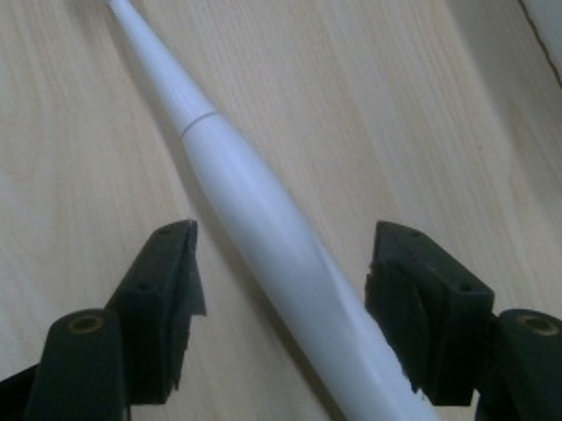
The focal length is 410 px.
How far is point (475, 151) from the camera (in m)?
0.17
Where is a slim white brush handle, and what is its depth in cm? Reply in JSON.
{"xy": [306, 285], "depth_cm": 11.3}
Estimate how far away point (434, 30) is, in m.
0.17
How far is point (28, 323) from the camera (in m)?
0.14
